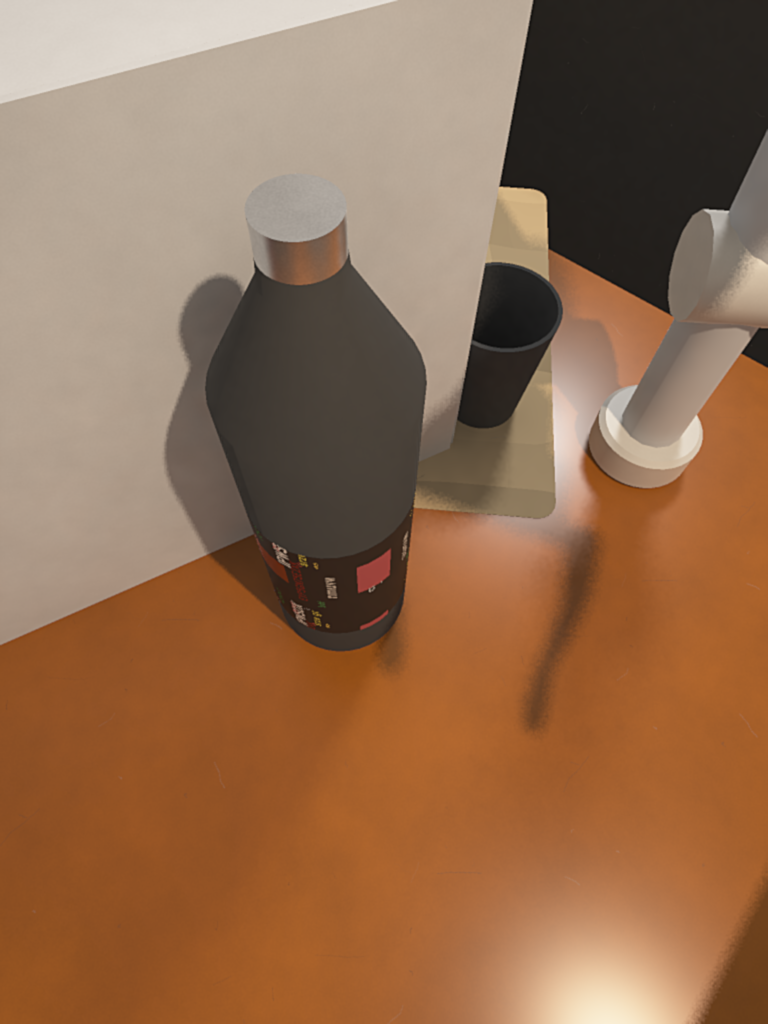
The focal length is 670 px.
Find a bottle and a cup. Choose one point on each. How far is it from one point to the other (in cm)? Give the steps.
Bottle: pixel (320, 418), depth ≈ 23.4 cm
Cup: pixel (507, 324), depth ≈ 51.5 cm
Difference in the image plane ≈ 16.2 cm
Depth difference = 51.5 - 23.4 = 28.1 cm
Straight-line distance = sqrt(difference in the image plane^2 + depth difference^2) = sqrt(16.2^2 + 28.1^2) = 32.4 cm
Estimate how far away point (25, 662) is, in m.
0.445
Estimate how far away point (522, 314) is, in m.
0.500
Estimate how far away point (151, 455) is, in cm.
36.6
